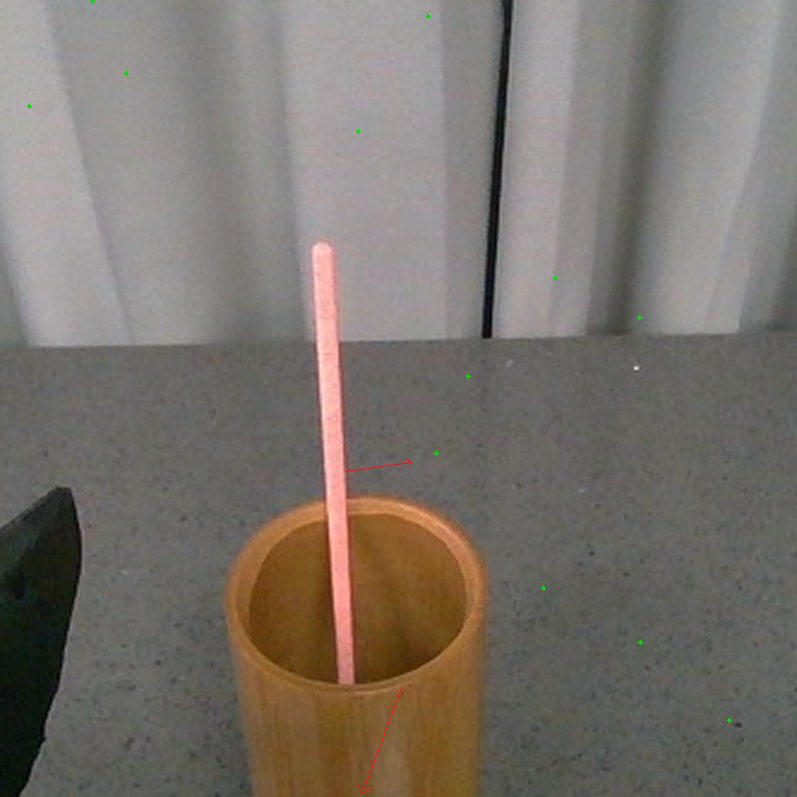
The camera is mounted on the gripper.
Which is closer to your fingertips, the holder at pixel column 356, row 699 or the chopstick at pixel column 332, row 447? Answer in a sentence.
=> Relative to the fingertips, the closer of the holder at pixel column 356, row 699 and the chopstick at pixel column 332, row 447 is the holder.
